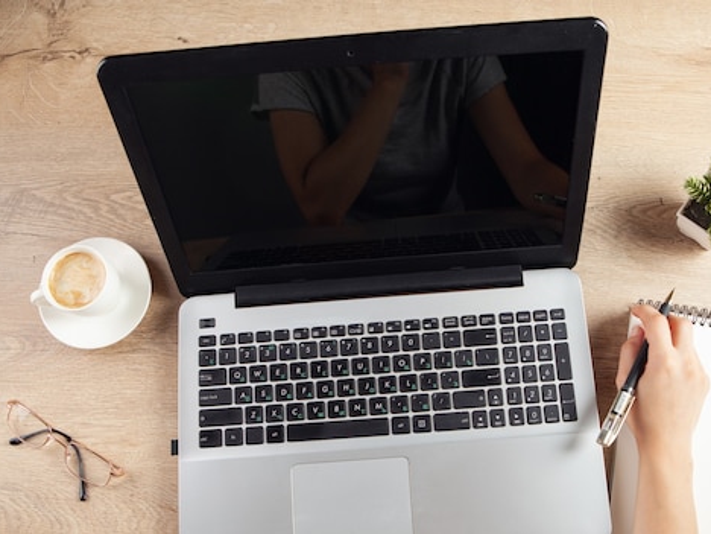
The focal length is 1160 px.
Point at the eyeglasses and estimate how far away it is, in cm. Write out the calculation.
Pixel: (72, 448)
Endpoints: (8, 406), (110, 481)
Apparent size = √((110 − 8)² + (481 − 406)²) = 127 px
True size ≈ 11.4 cm
Distance = focal length × true size / apparent size = 1160 × 11.4 / 127 = 104.1 cm
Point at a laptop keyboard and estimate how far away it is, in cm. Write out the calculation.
Pixel: (385, 379)
Endpoints: (199, 391), (570, 364)
Apparent size = √((570 − 199)² + (391 − 364)²) = 372 px
True size ≈ 32.6 cm
Distance = focal length × true size / apparent size = 1160 × 32.6 / 372 = 101.7 cm
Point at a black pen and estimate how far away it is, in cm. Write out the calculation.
Pixel: (628, 391)
Endpoints: (603, 446), (672, 289)
Apparent size = √((672 − 603)² + (446 − 289)²) = 171 px
True size ≈ 14.5 cm
Distance = focal length × true size / apparent size = 1160 × 14.5 / 171 = 98.4 cm
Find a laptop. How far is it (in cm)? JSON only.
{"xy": [377, 288], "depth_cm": 102.8}
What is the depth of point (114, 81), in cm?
88.9
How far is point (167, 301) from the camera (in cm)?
107.1
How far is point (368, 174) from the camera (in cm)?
94.5
